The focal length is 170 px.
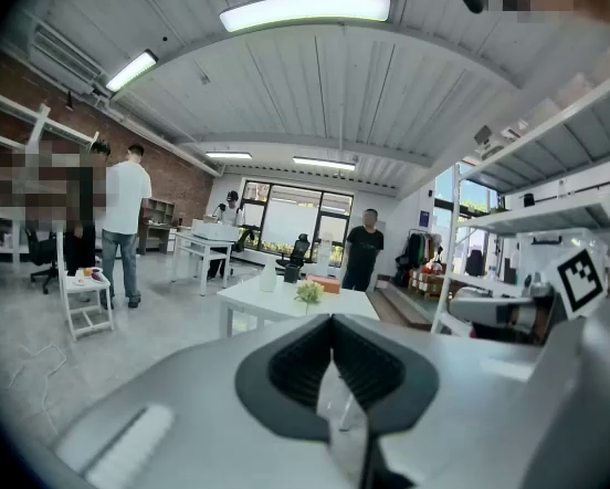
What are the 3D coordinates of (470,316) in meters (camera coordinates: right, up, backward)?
(0.187, -0.090, -0.132)

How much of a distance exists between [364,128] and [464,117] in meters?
1.395

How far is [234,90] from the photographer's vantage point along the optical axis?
167.9cm

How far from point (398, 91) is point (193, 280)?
13.323ft

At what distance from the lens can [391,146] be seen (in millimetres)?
2269

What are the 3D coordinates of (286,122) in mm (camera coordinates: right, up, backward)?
(-341, 1957, -2303)

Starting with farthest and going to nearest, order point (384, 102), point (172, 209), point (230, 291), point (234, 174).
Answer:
point (234, 174), point (172, 209), point (384, 102), point (230, 291)

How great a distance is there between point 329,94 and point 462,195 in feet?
16.079

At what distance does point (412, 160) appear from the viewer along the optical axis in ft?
7.286

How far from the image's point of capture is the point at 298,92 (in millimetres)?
1624

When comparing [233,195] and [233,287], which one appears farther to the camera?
[233,195]

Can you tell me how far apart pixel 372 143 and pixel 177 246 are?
3.594m

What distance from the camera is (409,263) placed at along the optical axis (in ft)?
11.906

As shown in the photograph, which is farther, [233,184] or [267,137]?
[233,184]

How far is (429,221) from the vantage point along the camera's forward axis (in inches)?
150.88

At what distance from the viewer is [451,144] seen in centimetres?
160.3

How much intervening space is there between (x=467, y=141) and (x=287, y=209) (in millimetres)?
4419

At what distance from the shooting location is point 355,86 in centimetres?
134.1

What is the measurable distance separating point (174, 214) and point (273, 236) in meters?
2.856

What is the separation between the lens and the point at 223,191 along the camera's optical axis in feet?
16.242

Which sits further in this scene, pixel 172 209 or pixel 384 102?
pixel 172 209

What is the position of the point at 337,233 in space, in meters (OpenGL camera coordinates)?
(0.918, 0.293, -4.631)

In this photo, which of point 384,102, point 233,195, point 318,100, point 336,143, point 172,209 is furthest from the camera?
point 172,209
